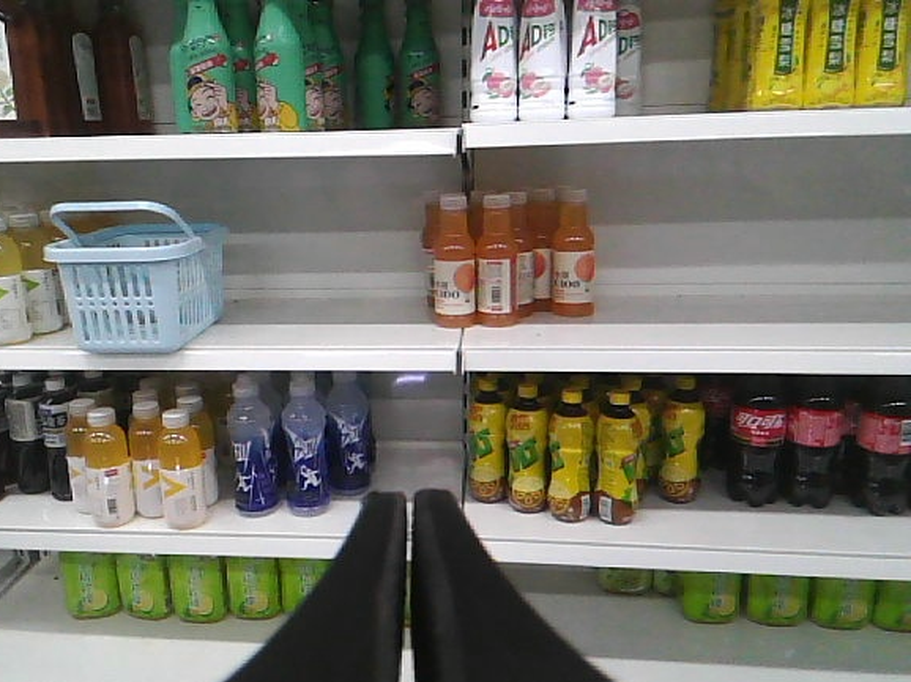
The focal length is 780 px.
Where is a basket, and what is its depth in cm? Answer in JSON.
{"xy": [139, 276], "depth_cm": 105.3}
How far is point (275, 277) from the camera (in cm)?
143.2
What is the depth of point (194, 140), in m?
1.021
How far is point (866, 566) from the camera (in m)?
1.087
